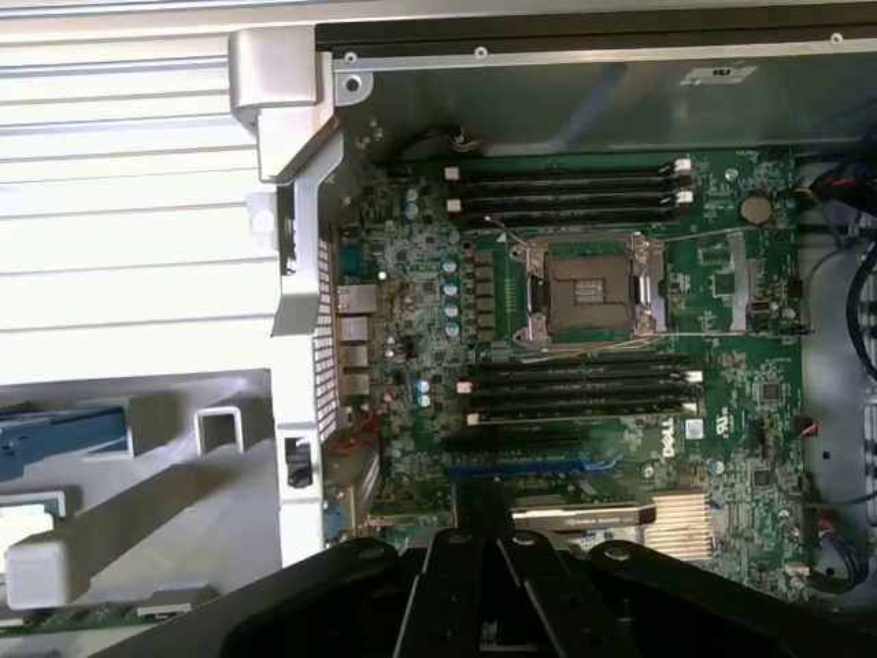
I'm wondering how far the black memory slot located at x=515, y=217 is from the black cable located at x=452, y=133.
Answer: Somewhere around 7.3 cm.
